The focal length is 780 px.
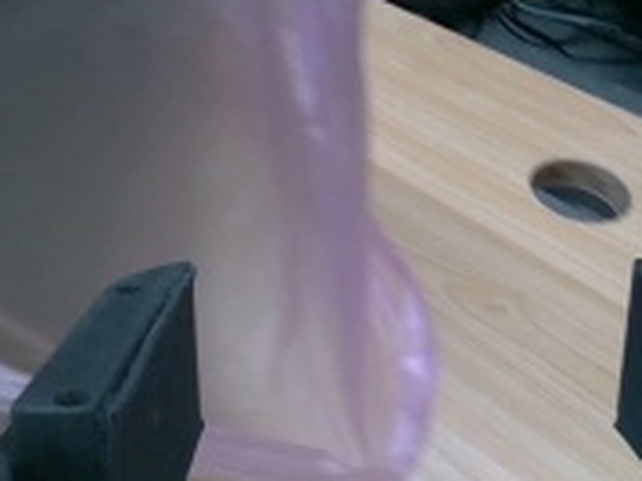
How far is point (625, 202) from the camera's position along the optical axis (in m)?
0.383

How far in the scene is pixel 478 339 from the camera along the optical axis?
0.307 metres

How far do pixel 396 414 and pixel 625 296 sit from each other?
122 mm

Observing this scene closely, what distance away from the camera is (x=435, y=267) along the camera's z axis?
0.335m

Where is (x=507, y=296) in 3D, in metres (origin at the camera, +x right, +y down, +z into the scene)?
(0.079, 0.023, 0.325)

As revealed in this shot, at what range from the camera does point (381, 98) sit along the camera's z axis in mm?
431

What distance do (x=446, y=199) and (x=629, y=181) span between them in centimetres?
9.8

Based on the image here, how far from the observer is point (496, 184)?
38.1cm

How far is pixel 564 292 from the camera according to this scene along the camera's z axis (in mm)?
328

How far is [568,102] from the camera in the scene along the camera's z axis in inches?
17.33

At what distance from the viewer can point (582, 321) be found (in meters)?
0.317

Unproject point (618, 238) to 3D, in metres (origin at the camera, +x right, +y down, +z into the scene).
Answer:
(0.138, -0.001, 0.356)

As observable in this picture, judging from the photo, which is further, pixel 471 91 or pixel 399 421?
pixel 471 91

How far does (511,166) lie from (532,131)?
0.037 meters

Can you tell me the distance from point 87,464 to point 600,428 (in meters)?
0.248

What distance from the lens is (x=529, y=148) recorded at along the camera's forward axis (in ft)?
1.327

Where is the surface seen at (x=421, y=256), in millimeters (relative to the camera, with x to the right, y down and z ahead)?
(44, 7, 339)

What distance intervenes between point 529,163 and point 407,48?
123 millimetres

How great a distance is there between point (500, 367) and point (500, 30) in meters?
1.694
